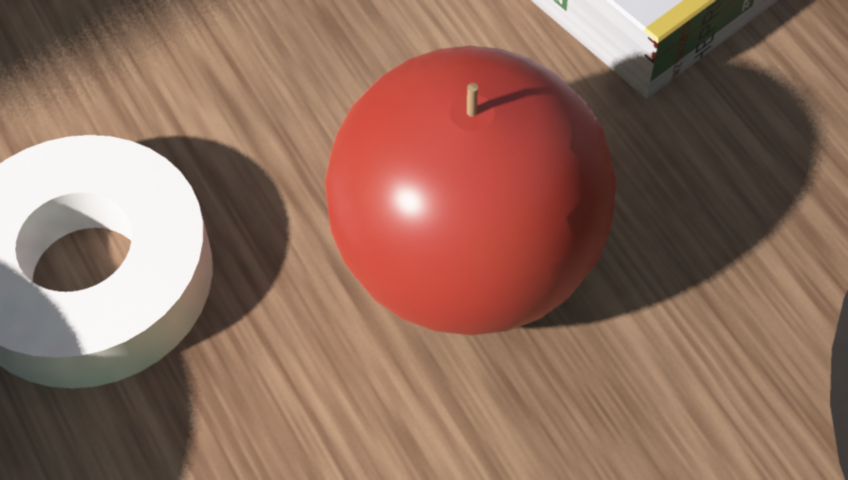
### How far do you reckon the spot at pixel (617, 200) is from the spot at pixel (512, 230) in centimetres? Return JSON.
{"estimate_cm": 8.3}

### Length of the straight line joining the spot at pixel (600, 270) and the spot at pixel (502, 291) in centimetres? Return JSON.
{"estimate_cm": 6.3}

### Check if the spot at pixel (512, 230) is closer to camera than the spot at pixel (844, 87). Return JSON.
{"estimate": true}

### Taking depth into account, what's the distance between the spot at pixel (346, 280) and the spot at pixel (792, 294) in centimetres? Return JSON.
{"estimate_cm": 12.6}

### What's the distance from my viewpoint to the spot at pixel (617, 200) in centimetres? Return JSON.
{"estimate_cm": 42.1}

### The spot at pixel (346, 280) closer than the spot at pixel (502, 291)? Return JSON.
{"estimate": false}

